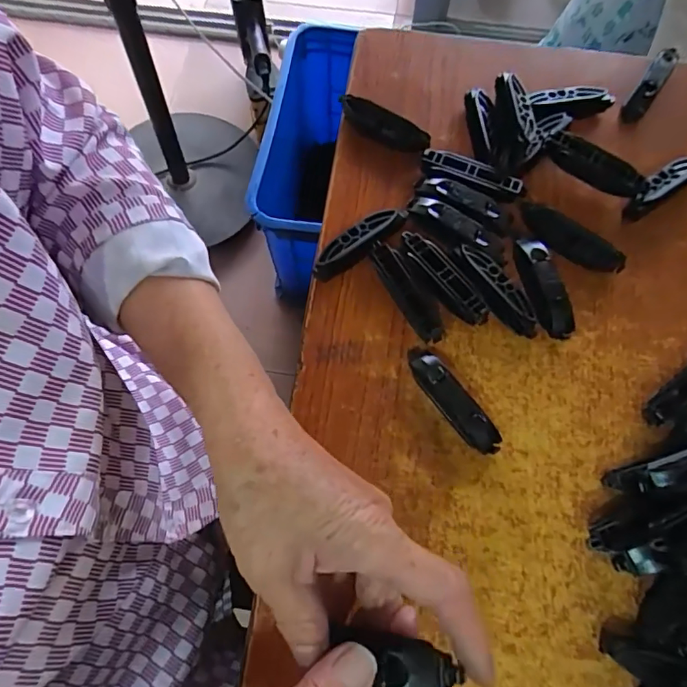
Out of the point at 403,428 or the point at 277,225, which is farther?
the point at 277,225

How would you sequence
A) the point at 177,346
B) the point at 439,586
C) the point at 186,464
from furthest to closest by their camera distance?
the point at 186,464 → the point at 177,346 → the point at 439,586

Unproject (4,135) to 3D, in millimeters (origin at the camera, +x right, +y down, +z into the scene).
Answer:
(-154, -94, 219)

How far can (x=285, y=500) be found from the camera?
20.5 centimetres

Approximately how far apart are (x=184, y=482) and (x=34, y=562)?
0.507 ft

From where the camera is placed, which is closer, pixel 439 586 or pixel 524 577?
pixel 439 586

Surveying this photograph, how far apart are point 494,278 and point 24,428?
287 mm

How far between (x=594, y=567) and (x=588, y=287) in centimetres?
18.7

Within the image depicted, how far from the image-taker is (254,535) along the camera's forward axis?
0.663 ft

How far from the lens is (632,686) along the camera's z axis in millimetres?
274

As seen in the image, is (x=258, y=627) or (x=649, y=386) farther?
(x=649, y=386)

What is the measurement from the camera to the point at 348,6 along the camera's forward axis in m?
1.352

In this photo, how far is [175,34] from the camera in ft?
3.827

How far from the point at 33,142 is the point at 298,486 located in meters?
0.209

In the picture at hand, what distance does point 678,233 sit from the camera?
1.190 ft

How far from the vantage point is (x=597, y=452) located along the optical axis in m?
0.316

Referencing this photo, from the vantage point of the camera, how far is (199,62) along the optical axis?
1199 millimetres

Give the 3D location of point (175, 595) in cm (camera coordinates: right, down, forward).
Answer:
(-11.9, 17.8, 34.4)

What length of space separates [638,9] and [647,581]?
0.900 m

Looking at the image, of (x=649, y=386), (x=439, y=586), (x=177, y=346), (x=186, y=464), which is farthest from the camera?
(x=186, y=464)

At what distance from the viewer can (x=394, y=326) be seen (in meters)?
0.344

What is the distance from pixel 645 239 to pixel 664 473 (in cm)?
17.6

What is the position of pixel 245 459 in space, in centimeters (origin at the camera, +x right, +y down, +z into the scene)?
(-4.2, 5.0, 20.9)
